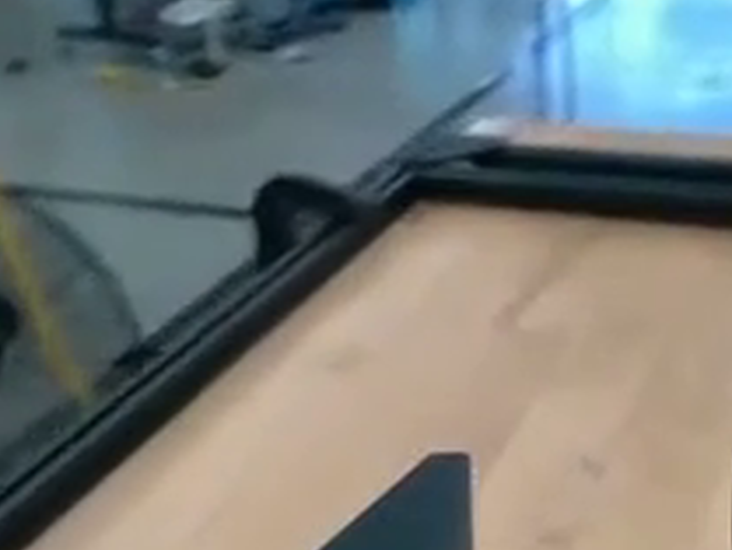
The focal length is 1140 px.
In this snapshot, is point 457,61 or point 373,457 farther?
point 457,61

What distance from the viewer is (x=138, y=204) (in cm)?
343.9

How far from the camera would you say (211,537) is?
0.469 m

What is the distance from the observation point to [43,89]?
15.523 feet

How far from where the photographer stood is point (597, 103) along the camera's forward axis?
3.174 metres

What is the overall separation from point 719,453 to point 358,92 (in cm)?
388.6

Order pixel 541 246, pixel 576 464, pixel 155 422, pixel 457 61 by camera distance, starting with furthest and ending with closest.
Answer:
pixel 457 61 → pixel 541 246 → pixel 155 422 → pixel 576 464

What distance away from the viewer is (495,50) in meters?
4.609

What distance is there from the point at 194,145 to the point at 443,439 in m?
3.484

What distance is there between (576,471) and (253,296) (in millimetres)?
231

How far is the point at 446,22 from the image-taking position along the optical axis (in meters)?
5.079

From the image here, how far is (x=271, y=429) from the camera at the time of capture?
537mm

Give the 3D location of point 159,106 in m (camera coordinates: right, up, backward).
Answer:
(-0.753, 0.623, -4.338)

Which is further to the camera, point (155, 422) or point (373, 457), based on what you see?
point (155, 422)

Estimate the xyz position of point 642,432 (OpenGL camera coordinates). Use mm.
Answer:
(124, -70, -497)

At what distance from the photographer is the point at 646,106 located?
3099 millimetres

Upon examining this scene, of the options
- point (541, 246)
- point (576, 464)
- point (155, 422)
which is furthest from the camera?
point (541, 246)

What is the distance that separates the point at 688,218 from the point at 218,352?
30.7 centimetres

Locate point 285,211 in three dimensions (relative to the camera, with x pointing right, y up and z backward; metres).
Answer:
(-0.050, 0.040, -0.746)

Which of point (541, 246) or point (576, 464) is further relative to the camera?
point (541, 246)

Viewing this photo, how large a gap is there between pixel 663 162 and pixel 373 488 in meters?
0.363

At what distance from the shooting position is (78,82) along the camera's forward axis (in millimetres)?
4746

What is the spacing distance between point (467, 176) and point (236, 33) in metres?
4.443
